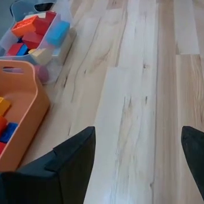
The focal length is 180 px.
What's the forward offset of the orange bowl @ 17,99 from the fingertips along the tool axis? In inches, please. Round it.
approx. 9 inches
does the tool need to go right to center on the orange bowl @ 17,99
no
